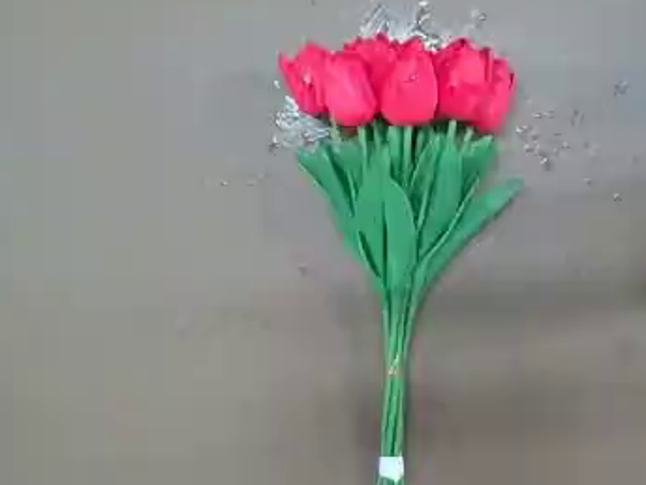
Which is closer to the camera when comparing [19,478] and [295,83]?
[295,83]

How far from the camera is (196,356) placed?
1.845 ft

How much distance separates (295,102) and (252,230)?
96 millimetres

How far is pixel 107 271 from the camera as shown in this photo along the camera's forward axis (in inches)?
22.29

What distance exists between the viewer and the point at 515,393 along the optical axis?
1.727ft

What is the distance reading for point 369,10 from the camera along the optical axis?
1.696ft

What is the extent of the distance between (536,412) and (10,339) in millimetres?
401

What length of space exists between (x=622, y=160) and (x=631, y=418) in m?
0.19

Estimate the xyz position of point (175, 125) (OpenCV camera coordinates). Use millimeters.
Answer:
(-102, -82, 547)

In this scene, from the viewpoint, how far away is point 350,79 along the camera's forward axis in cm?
48.7

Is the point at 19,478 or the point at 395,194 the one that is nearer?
the point at 395,194

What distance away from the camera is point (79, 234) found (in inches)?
22.31

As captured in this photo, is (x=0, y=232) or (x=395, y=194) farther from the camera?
(x=0, y=232)

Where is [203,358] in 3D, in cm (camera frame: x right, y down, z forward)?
(-8.8, 8.8, 56.2)

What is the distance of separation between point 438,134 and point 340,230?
99mm

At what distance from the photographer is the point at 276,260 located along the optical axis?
1.788 ft

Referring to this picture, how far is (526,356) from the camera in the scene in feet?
1.71

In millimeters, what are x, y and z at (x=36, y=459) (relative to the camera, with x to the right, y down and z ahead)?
(-221, 171, 592)

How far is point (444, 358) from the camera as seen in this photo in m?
0.53

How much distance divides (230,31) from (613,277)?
32.2 cm

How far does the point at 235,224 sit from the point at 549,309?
23.7 cm
